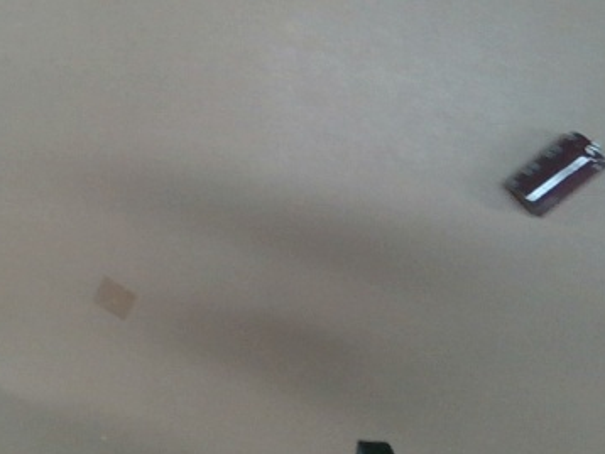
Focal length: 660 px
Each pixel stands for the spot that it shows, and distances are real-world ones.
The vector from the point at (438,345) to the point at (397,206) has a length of 0.100 m.
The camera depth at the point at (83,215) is 0.483 m.
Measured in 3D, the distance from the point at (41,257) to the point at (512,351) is 0.351 m.
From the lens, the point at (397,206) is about 0.460 m away.
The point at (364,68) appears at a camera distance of 0.450 m.
